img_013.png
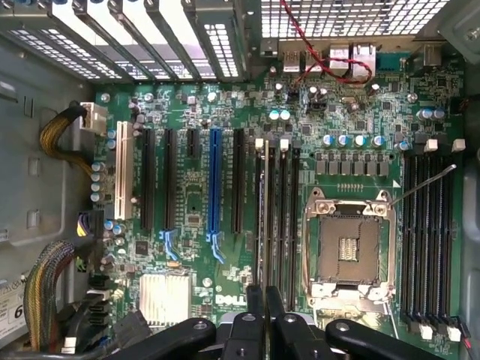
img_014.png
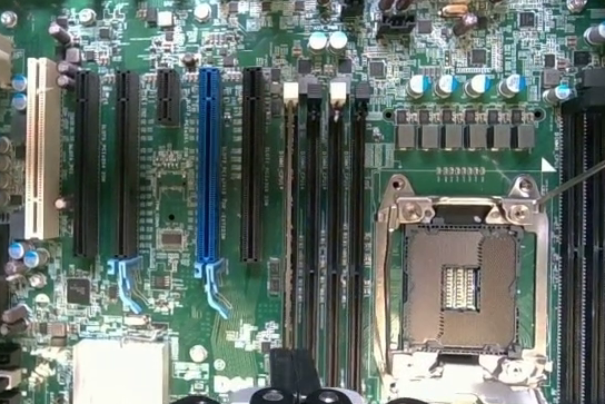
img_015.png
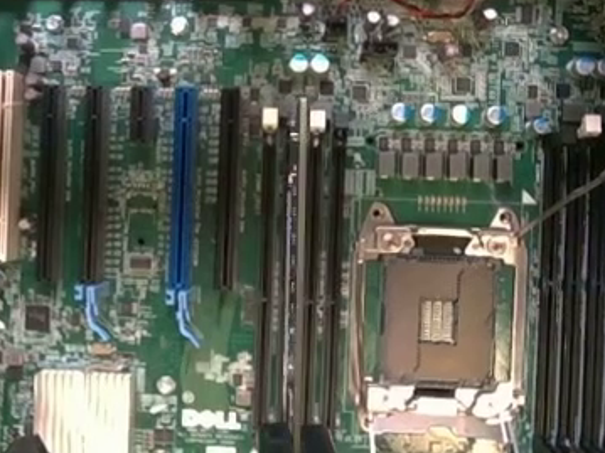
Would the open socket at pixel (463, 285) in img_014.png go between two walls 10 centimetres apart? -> Yep
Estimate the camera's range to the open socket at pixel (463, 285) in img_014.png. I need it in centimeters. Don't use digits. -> Twenty centimetres
